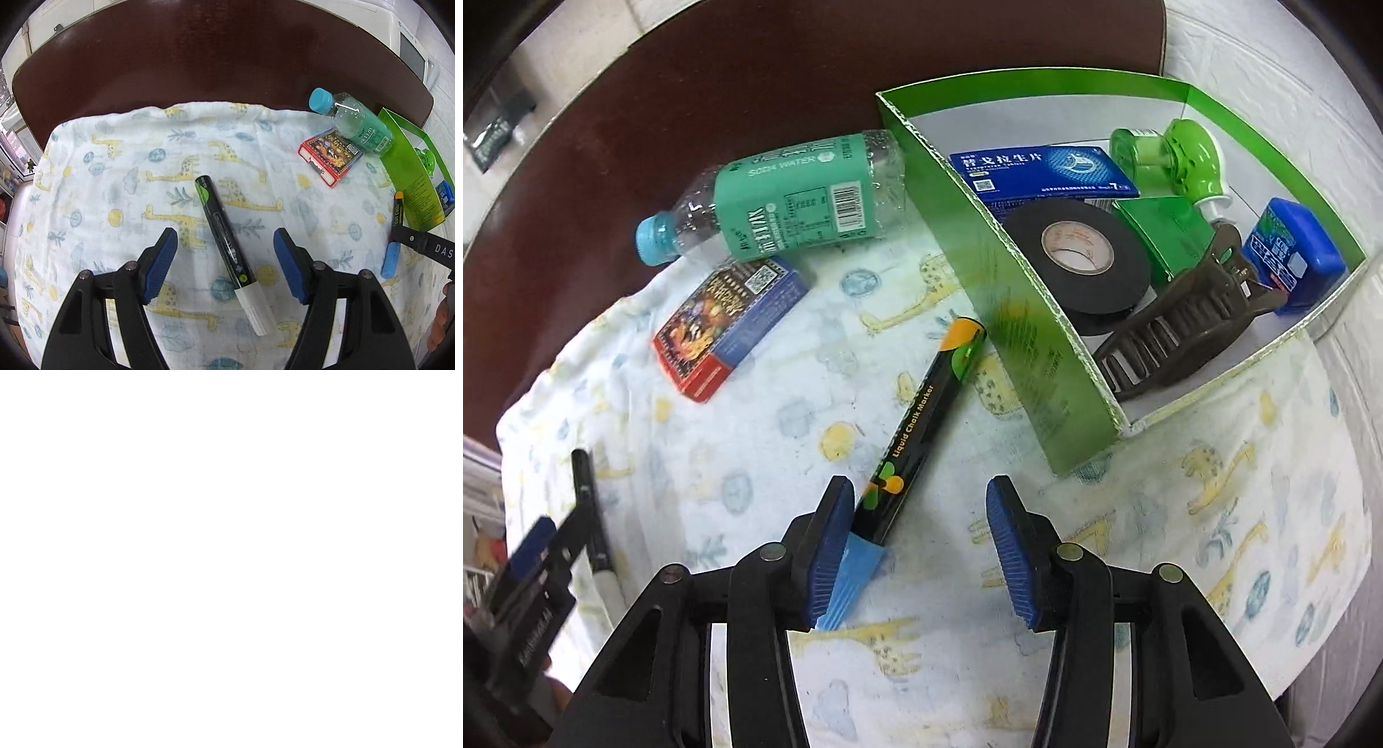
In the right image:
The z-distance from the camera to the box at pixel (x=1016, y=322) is 10.6 centimetres.
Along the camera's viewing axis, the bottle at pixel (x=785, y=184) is 13.0 centimetres out.
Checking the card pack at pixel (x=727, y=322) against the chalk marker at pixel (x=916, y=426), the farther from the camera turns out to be the card pack.
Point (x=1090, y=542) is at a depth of 11.4 centimetres.
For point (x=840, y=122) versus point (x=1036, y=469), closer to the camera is point (x=1036, y=469).
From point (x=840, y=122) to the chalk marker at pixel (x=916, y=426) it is 17.4 centimetres.
